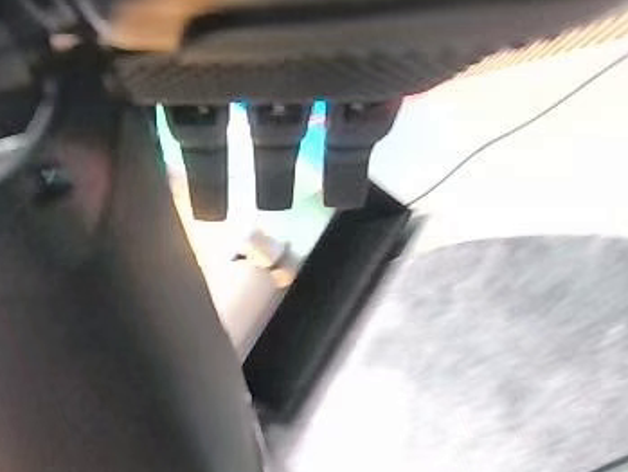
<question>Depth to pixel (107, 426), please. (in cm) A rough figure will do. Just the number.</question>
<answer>6</answer>
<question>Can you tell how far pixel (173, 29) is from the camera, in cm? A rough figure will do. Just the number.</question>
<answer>6</answer>
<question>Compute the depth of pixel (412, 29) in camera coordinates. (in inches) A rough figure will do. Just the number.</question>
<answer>2</answer>
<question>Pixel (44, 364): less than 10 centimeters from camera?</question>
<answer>yep</answer>
